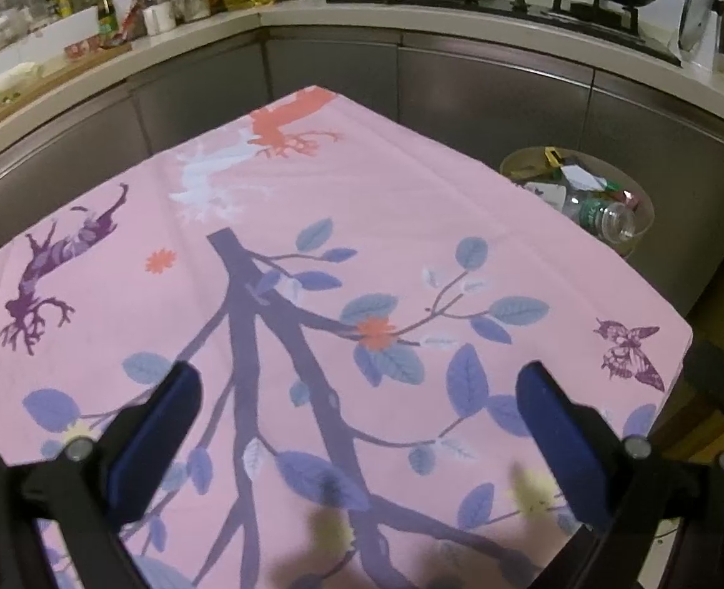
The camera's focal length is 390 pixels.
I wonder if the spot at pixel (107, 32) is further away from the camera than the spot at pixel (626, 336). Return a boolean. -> True
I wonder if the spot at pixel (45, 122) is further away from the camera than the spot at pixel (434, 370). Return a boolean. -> True
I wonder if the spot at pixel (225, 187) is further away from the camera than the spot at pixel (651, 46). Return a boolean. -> False
